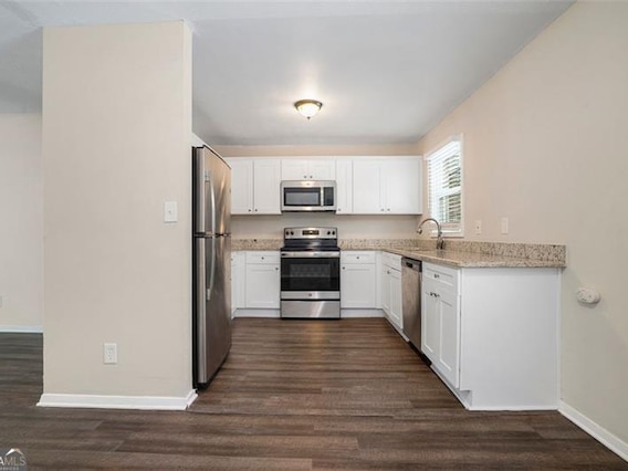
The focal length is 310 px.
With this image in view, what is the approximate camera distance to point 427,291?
2.48 m

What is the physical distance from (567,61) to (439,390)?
221 cm

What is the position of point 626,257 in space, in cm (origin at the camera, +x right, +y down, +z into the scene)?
(150, 10, 150)

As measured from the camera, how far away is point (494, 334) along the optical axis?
1920mm

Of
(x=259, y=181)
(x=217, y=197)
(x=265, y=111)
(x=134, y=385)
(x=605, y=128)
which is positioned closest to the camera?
(x=605, y=128)

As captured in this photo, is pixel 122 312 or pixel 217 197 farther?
pixel 217 197

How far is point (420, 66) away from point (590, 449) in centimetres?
265

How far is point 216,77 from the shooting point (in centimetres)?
266

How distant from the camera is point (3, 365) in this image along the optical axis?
2519 mm

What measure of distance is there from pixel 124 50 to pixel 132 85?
0.23m

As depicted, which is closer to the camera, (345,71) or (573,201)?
(573,201)

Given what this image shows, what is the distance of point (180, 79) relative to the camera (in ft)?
6.39

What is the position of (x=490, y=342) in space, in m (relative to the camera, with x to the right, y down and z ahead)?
(1.09, 0.66, 1.92)

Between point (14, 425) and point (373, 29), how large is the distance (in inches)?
126

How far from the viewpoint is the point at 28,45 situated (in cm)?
220

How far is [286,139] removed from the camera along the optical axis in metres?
4.41

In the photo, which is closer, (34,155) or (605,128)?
(605,128)

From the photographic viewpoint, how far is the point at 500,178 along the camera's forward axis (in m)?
2.48

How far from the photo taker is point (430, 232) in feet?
13.2

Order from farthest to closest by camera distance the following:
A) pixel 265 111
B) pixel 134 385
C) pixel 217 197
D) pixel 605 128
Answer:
pixel 265 111 → pixel 217 197 → pixel 134 385 → pixel 605 128

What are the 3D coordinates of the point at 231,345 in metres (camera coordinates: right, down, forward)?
(-0.80, 1.07, 3.00)

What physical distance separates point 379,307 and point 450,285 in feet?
7.09

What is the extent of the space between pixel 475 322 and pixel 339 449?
1.08m
